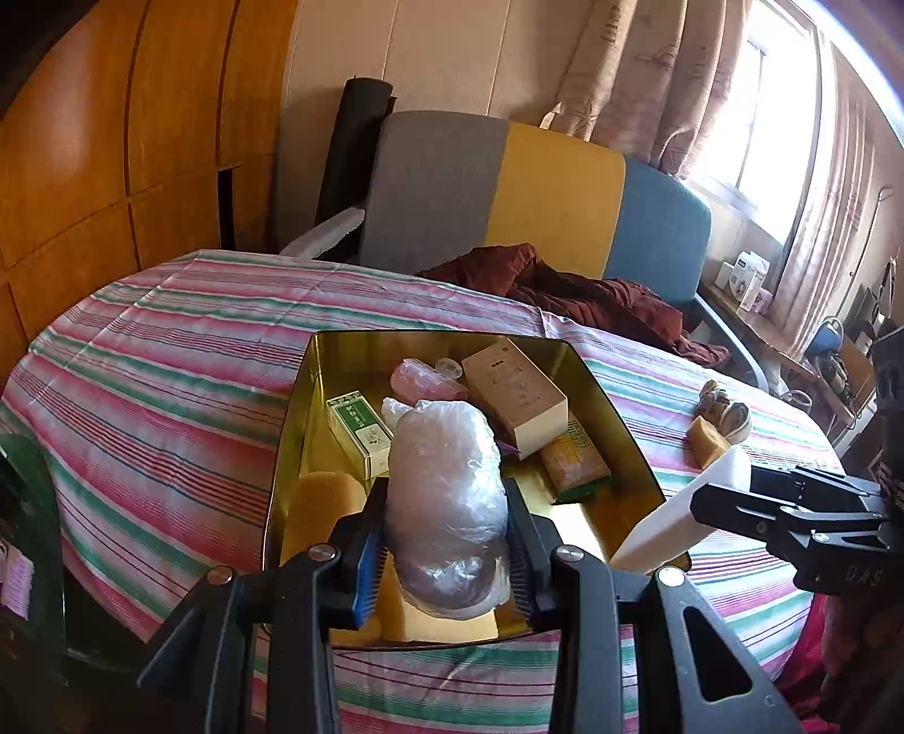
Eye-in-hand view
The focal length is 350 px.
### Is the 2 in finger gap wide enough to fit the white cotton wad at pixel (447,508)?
Yes.

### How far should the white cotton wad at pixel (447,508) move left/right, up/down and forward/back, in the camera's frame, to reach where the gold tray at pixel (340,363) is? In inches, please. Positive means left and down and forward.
(4.2, -2.5, 10.0)

